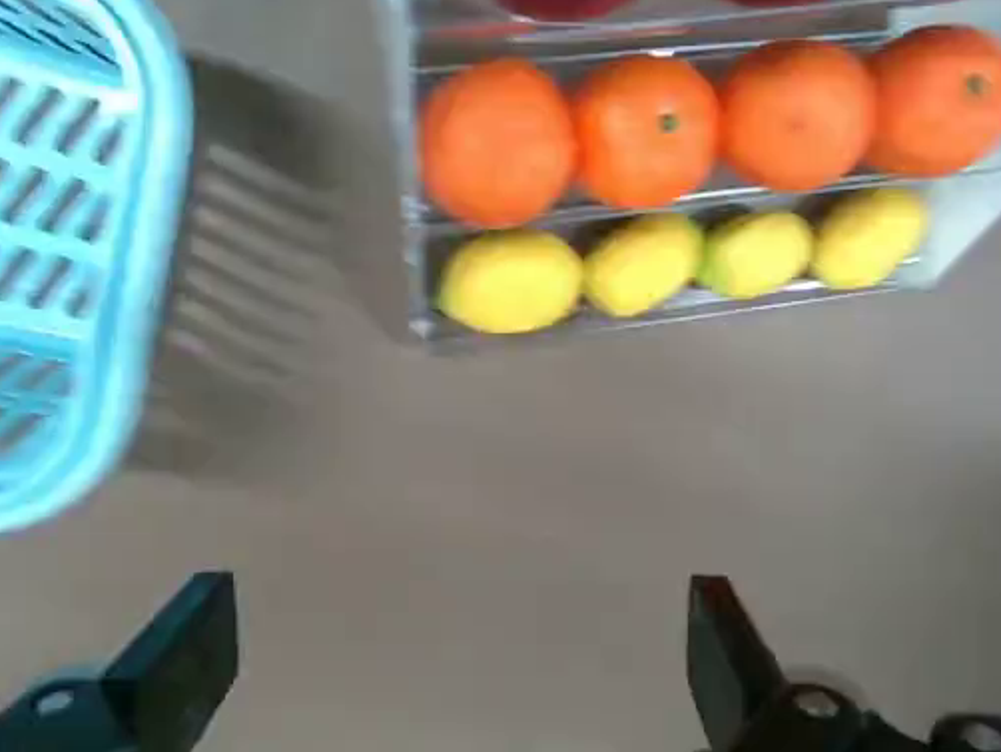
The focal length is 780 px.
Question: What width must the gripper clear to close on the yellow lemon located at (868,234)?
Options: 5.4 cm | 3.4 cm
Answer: 5.4 cm

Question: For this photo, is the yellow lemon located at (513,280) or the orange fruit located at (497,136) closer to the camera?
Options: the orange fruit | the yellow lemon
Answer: the orange fruit

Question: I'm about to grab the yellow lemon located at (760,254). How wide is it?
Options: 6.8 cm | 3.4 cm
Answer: 6.8 cm

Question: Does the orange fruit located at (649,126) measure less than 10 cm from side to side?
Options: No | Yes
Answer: Yes

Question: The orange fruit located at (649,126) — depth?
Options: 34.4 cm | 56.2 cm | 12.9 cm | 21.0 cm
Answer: 34.4 cm

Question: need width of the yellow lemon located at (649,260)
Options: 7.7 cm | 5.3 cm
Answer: 5.3 cm

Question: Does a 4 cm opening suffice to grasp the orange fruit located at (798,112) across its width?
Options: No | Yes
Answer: No

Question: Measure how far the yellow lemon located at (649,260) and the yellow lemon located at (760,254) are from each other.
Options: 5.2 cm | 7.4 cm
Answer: 7.4 cm

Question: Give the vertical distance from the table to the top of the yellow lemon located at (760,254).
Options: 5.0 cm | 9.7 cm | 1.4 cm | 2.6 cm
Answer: 5.0 cm

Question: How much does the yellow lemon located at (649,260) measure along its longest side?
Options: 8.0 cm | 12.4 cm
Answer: 8.0 cm

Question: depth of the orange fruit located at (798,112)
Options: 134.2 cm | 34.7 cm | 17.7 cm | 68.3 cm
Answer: 34.7 cm

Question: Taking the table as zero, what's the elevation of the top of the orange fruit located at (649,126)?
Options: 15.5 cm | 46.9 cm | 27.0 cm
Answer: 15.5 cm

